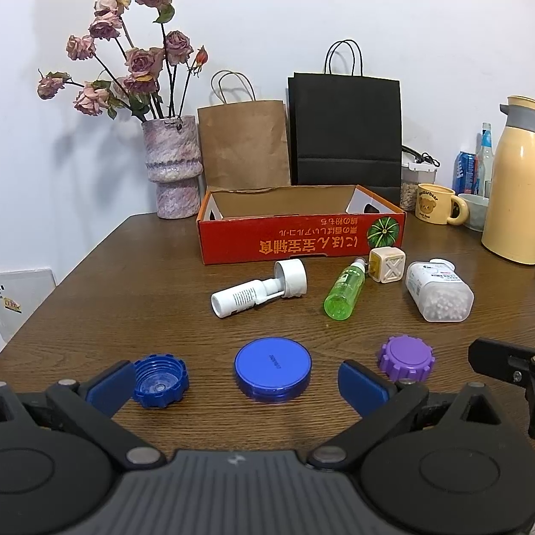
Q1. Is the blue lid narrow enough to fit between the fingers when they open to 0.1 m?
A) No
B) Yes
A1. B) Yes

Q2. In the photo, is the ridged blue cap near (159, 381) further right or further left than the blue lid?
A) right
B) left
A2. B) left

